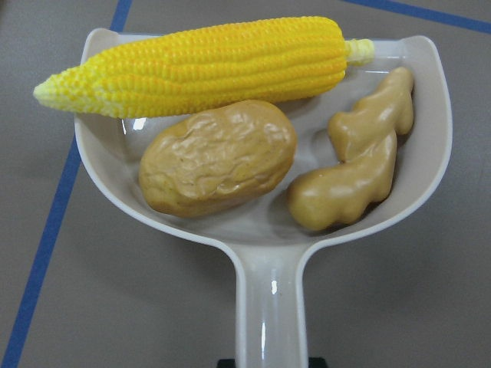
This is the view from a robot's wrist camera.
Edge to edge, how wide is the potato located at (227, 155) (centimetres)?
5 cm

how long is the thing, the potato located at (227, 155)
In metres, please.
0.09 m

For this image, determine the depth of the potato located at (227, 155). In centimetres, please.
18 cm

